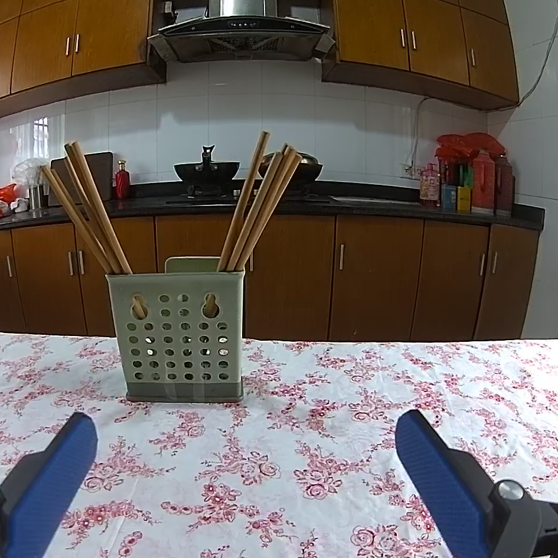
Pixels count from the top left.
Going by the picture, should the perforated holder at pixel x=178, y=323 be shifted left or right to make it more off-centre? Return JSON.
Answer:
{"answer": "left"}
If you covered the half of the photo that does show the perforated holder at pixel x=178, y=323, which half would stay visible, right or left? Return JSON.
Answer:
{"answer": "right"}
